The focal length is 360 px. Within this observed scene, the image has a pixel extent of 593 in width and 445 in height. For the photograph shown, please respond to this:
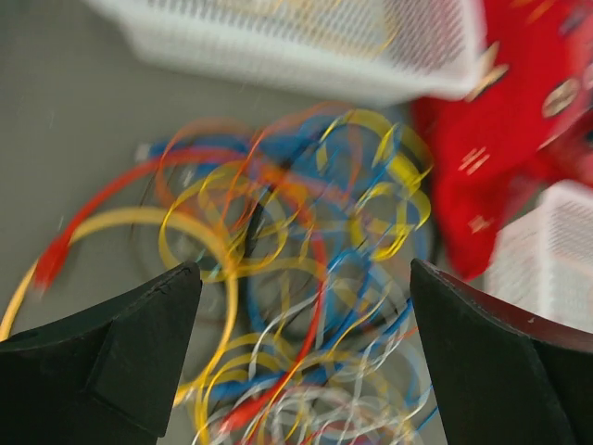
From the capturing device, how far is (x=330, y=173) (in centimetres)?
37.4

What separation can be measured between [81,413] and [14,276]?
247mm

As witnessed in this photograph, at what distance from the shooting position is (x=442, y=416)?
11.4 centimetres

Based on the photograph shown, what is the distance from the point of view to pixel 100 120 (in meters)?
0.30

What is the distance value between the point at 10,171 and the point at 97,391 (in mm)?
269

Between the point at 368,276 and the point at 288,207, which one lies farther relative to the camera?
the point at 368,276

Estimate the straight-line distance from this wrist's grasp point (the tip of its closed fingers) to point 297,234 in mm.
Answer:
200

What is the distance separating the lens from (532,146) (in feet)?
1.33

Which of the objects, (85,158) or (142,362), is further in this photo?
(85,158)

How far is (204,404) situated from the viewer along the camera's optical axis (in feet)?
0.94

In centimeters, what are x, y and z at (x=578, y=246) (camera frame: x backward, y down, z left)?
(-47.2, 3.0, -36.6)

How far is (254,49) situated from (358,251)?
0.703ft

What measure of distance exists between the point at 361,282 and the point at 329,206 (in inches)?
3.33

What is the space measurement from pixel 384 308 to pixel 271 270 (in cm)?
13.1

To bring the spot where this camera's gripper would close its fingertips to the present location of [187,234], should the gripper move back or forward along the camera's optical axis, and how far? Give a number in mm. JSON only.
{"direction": "forward", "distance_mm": 158}

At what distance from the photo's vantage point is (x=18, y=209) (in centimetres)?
26.6

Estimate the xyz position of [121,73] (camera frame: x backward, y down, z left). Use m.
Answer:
(-0.314, -0.131, 0.157)

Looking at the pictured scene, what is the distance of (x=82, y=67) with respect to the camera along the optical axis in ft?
0.99

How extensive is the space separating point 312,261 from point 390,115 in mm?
202

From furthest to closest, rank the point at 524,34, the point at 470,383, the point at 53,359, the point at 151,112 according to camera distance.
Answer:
the point at 524,34 > the point at 151,112 > the point at 470,383 > the point at 53,359

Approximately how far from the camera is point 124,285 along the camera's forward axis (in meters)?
0.28

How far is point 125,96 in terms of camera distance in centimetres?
31.2

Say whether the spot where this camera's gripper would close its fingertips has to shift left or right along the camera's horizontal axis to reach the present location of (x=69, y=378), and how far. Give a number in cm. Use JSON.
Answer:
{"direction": "left", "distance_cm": 4.5}

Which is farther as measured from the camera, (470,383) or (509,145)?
(509,145)

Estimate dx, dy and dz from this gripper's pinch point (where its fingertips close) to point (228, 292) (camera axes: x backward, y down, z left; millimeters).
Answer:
(-160, 40, 63)

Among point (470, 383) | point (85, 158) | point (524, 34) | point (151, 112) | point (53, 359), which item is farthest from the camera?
point (524, 34)

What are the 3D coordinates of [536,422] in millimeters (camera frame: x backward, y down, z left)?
(-68, 38, -45)
